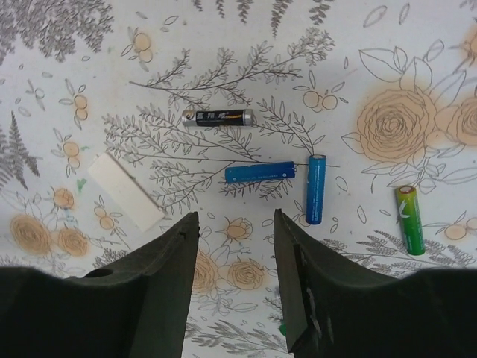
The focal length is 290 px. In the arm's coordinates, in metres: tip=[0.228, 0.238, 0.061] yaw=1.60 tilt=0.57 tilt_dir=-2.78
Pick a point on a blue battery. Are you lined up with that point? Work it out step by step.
Blue battery: at (317, 162)
Where the gripper would land: (252, 188)
Offset right in the picture ~ 0.040 m
Offset up in the picture ~ 0.022 m
Picture right, in the arm's axes = (cos(yaw), sin(yaw)) = (cos(1.60), sin(1.60)) = (-0.029, 1.000)
Picture up, in the arm's axes = (-sin(yaw), cos(yaw)) = (-1.000, -0.029)
Move = offset right * picture right + offset up * picture up = 0.040 * (-0.029, 1.000) + 0.022 * (-1.000, -0.029) = (-0.023, 0.039) m
Goal = tip + move = (0.228, 0.238) + (-0.023, 0.039) = (0.205, 0.277) m
Length of the move = sqrt((-0.023)**2 + 0.039**2) = 0.045 m
Lined up (within 0.02 m)? 0.045 >= 0.02, so no
